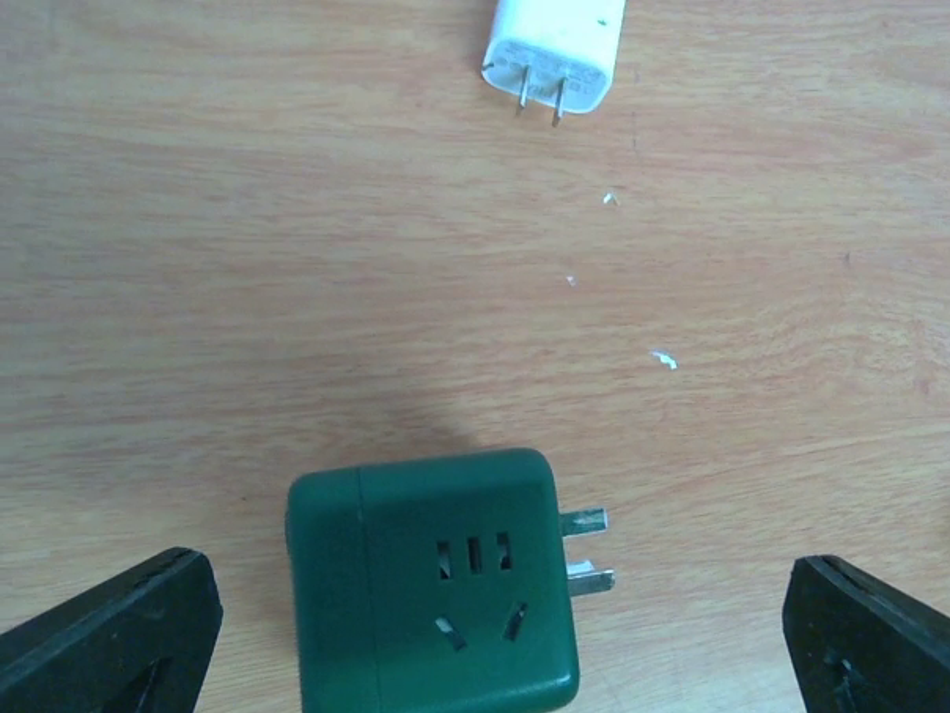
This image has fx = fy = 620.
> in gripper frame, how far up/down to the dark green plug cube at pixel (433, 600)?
down by 0.025m
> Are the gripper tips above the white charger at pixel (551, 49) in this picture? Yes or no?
no
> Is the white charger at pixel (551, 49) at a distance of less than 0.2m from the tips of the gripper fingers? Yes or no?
yes
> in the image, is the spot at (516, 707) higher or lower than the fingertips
lower
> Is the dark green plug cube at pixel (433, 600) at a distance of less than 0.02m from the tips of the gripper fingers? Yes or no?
no
